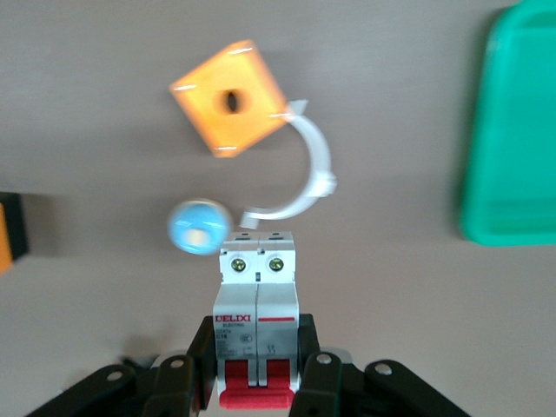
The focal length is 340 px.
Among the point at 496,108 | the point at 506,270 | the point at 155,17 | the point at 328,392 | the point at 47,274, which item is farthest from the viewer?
the point at 506,270

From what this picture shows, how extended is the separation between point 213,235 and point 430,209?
26.2 cm

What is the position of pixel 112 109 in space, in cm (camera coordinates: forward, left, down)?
(35.1, 17.6, -10.5)

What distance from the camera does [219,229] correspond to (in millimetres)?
367

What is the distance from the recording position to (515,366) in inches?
19.83

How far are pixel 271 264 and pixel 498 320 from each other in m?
0.463

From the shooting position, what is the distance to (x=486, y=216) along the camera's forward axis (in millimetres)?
414

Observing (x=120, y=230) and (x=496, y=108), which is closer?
(x=496, y=108)

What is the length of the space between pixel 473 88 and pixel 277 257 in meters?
0.335

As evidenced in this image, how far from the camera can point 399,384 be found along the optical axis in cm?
10.0

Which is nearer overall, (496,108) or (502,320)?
(496,108)

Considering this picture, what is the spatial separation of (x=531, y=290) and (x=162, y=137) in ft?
1.707

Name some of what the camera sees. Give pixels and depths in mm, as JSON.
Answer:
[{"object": "small blue dome", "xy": [198, 226], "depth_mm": 358}, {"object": "circuit breaker", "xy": [258, 317], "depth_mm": 142}, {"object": "white curved strip", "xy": [321, 165], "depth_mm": 371}, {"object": "orange box", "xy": [228, 96], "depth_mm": 302}]

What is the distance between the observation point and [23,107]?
0.345m

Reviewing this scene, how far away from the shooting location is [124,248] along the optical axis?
0.403 m

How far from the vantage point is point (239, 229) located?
40.3 centimetres

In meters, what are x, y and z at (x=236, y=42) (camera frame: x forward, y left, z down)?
(0.337, 0.044, -0.169)

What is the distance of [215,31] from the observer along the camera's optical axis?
0.333m
